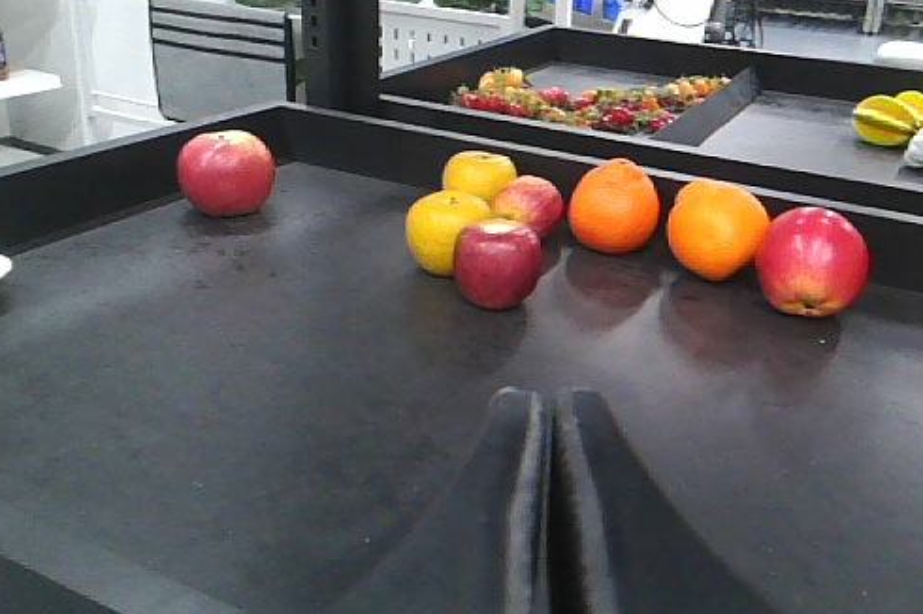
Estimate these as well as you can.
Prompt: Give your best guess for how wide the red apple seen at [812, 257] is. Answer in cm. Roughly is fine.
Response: 10

